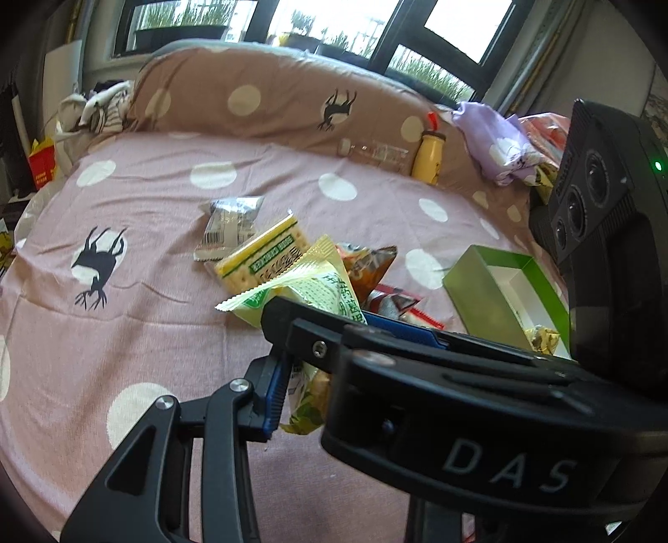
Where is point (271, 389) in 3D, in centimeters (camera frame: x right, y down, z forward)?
(-2.1, 3.9, 7.8)

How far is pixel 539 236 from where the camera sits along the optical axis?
0.712 metres

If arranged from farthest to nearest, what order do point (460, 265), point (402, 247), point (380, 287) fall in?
point (402, 247) → point (460, 265) → point (380, 287)

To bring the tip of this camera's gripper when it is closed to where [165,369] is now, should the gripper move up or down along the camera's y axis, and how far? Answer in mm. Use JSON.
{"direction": "down", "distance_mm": 38}

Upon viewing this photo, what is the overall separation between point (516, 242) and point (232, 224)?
732mm

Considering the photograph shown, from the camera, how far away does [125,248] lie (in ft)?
0.644

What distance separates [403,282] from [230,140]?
39.3 cm

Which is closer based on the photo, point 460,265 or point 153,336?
point 153,336

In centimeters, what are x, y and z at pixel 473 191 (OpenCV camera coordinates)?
(41.7, -24.5, 66.4)

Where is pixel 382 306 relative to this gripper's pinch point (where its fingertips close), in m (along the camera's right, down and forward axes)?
(0.044, -0.004, 0.098)

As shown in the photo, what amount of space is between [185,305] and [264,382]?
155 mm

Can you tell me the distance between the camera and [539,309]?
339 millimetres

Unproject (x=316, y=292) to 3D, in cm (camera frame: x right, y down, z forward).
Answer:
(-0.9, 0.9, 12.8)

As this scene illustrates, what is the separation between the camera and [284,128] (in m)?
0.477

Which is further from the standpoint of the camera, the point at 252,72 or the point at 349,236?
the point at 252,72

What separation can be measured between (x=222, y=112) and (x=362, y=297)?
1.551ft

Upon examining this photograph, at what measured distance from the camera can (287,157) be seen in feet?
1.369

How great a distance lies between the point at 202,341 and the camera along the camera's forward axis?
0.595ft

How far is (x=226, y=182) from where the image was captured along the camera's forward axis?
0.312 metres

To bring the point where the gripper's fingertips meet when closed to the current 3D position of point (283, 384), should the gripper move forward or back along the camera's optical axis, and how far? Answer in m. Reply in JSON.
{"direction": "back", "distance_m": 0.047}

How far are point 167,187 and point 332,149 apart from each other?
0.364m

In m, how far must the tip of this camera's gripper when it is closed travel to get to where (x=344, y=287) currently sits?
0.029

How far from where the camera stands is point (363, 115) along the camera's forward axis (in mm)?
501

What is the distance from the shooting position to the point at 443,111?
22.69 inches

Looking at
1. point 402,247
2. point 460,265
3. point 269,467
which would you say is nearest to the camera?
point 269,467
